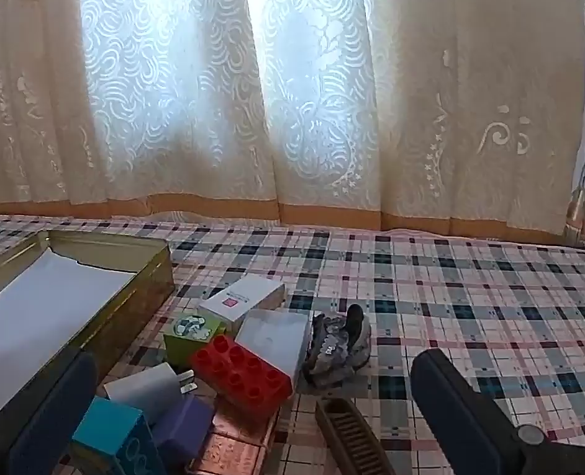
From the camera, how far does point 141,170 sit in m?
0.56

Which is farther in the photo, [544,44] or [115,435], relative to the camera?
[544,44]

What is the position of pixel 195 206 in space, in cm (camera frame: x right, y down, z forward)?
(-14.9, -4.9, 57.7)

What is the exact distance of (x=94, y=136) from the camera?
52.1cm

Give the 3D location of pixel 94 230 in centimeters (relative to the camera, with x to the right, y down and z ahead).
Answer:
(-31.3, -1.2, 54.7)

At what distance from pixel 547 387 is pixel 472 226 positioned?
12.10 inches

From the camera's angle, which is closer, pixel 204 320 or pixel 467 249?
pixel 204 320

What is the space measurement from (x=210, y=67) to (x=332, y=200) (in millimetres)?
249

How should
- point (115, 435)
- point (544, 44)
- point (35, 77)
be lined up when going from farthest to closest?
point (35, 77) > point (544, 44) > point (115, 435)

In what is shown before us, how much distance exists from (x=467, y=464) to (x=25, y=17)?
736 millimetres

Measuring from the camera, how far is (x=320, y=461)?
8.15 inches

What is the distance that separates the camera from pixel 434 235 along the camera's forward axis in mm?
521

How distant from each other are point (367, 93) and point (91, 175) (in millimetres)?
445

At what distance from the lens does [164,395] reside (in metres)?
0.22

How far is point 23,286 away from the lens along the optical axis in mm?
358

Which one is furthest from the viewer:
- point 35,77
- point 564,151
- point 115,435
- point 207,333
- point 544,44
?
point 35,77

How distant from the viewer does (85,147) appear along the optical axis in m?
0.54

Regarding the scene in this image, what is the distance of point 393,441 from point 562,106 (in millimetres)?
485

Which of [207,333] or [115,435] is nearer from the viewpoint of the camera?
[115,435]

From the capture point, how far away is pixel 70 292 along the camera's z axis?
362mm

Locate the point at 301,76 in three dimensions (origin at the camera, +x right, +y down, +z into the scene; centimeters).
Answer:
(1.5, -20.6, 46.0)

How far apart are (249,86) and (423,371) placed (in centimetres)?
44.8

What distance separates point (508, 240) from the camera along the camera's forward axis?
0.51 m
